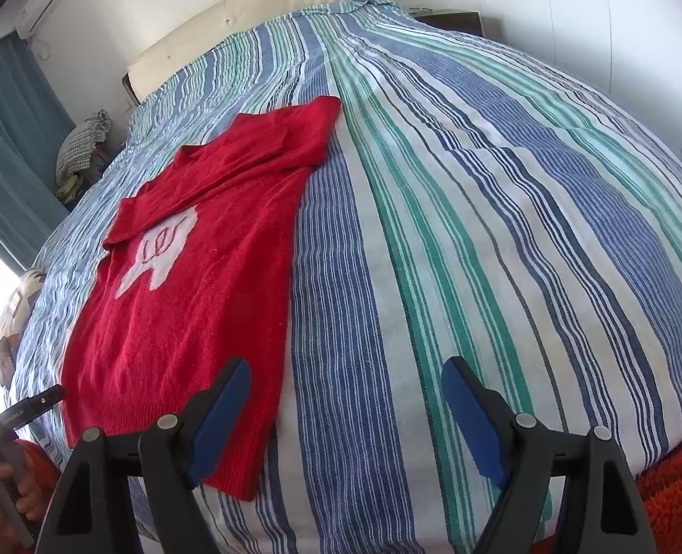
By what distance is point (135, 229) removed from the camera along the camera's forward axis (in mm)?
346

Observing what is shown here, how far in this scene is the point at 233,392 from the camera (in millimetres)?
92

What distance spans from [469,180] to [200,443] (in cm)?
22.3

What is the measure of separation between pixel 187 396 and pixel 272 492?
0.264 feet

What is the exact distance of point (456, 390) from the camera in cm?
9.5

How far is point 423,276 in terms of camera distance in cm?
16.4

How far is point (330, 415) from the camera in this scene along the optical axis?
13.9 cm

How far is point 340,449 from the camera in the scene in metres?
0.128

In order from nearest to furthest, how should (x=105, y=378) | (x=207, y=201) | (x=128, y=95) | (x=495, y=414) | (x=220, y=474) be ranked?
(x=495, y=414) → (x=220, y=474) → (x=105, y=378) → (x=207, y=201) → (x=128, y=95)

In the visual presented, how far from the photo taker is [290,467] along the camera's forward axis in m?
0.129

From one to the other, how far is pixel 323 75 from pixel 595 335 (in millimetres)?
607

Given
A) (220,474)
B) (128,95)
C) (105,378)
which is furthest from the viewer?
(128,95)

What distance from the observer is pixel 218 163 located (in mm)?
350

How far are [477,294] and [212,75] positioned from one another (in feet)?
5.157

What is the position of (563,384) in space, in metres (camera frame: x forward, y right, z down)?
(0.104, 0.105, 0.050)

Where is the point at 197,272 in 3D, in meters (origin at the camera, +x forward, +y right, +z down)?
(0.224, -0.118, -0.004)

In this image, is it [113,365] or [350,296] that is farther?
[113,365]

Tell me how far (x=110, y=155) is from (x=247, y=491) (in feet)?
9.027

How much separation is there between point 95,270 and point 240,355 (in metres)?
0.418

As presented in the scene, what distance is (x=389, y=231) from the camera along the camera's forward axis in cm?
19.3

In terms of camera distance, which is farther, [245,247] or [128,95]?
[128,95]

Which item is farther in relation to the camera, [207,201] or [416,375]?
[207,201]

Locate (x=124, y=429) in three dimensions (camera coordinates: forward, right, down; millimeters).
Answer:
(160, -167, 116)
